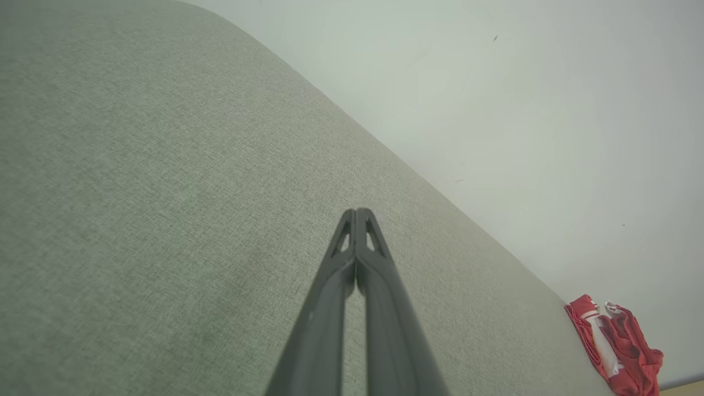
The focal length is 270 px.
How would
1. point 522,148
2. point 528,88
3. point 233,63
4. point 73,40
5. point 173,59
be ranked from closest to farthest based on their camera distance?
point 73,40 < point 173,59 < point 233,63 < point 528,88 < point 522,148

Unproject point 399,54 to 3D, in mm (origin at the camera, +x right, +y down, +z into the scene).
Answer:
(96, -317, 537)

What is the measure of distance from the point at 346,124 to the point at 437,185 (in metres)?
0.372

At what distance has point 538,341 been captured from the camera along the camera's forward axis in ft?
1.182

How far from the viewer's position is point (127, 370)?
4.44 inches

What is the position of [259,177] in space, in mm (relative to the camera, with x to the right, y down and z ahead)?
(-77, -27, 223)

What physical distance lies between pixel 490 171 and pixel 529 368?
1.509 ft

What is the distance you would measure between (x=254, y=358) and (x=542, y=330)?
0.429 m

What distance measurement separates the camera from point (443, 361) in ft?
0.740

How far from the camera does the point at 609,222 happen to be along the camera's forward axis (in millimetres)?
664

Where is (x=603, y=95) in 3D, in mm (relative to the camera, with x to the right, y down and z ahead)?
(514, -234, 519)

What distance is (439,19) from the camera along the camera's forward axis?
496mm

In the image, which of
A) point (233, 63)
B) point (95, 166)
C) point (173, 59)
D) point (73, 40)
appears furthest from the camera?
point (233, 63)

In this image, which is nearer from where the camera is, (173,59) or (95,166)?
(95,166)

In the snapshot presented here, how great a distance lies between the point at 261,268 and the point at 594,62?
2.294ft

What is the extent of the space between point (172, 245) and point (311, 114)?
24.6 cm

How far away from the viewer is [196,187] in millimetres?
184

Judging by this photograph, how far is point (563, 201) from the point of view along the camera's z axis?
655 millimetres

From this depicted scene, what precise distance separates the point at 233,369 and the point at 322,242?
0.107 metres

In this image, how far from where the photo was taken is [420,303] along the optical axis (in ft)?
0.813

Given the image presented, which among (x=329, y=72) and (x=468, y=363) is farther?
(x=329, y=72)

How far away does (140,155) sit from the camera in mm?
174

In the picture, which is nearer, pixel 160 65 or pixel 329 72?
pixel 160 65
